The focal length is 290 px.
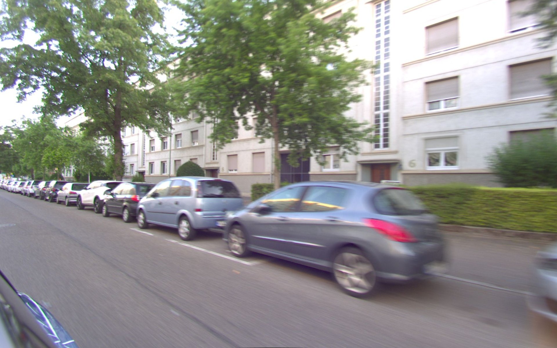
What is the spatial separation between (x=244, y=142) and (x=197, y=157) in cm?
756

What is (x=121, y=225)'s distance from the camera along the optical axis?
33.5ft

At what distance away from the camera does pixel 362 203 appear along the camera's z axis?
3867mm

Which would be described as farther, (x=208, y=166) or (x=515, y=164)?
(x=208, y=166)

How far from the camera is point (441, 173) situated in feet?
49.1

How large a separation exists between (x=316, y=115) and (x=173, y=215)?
6477 millimetres

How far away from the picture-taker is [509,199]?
7492mm

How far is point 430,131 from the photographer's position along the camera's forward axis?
50.7 ft

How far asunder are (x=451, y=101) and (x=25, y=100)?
82.3 feet

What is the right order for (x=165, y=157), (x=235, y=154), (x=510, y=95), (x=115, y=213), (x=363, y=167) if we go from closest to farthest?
(x=115, y=213)
(x=510, y=95)
(x=363, y=167)
(x=235, y=154)
(x=165, y=157)

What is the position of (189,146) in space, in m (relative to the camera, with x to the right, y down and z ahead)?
(-9.52, -2.89, 32.45)

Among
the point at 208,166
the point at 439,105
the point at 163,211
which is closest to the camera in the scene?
the point at 163,211

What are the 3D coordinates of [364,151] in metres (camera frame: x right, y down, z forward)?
(5.68, -1.31, 18.16)

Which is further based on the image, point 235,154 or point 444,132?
point 235,154

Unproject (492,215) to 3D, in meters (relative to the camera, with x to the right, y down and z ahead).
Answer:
(5.87, 1.10, 7.77)

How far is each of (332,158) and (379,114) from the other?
401 centimetres

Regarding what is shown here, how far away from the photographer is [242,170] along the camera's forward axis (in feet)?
85.4

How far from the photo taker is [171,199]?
7832mm

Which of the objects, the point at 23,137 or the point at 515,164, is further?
the point at 23,137

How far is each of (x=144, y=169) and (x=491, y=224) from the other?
40870mm

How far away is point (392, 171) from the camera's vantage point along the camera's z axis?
56.0ft

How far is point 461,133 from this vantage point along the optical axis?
47.5 ft

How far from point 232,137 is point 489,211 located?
27.3 feet
